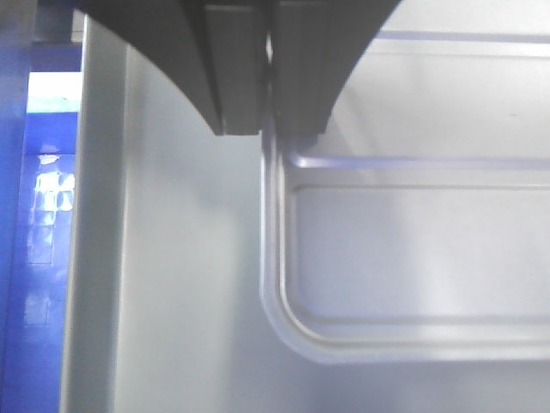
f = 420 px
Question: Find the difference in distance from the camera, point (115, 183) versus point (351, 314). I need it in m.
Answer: 0.05 m

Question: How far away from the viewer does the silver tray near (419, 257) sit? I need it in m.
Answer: 0.11 m

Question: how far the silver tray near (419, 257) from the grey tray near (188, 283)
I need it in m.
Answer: 0.08 m

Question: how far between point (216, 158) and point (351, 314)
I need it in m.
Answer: 0.09 m

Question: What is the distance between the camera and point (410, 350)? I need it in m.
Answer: 0.10 m

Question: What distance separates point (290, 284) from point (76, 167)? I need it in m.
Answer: 0.10 m

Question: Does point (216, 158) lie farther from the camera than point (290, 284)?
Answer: Yep

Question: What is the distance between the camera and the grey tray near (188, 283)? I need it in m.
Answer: 0.16 m

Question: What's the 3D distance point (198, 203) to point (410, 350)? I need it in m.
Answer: 0.09 m

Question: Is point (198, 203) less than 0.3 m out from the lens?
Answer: Yep

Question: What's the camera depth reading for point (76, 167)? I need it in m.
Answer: 0.16 m

